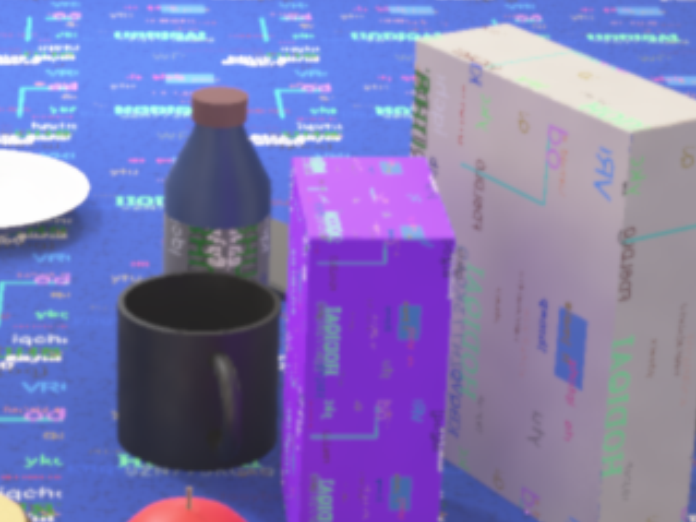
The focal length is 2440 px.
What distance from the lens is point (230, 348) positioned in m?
1.20

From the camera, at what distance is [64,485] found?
1.20 meters

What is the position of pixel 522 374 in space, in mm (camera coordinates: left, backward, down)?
(-83, -1179, 54)

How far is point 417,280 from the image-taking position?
1.07m

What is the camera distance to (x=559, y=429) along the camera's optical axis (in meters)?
1.16

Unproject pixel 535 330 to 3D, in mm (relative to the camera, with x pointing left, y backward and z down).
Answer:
(-88, -1164, 33)

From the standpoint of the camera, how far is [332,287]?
1.07 metres

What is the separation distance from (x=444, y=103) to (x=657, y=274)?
145mm

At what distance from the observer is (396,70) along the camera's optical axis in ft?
6.11

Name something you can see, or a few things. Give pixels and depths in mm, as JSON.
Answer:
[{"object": "box", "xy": [572, 278], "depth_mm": 1133}, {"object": "mug", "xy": [197, 376], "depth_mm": 1202}]

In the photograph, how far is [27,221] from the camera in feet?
4.88

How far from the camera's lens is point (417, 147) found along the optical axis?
121.8 cm
